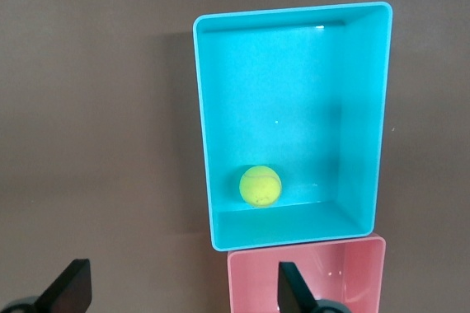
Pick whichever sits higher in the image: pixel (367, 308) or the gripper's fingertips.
In the image, the gripper's fingertips appear higher than pixel (367, 308).
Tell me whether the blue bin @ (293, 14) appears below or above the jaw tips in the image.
The blue bin @ (293, 14) appears above the jaw tips in the image.
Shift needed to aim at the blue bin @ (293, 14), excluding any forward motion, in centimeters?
Correction is 11.9 centimeters to the right and 20.4 centimeters up.
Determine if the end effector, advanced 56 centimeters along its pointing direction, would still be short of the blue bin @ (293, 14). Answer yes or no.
no
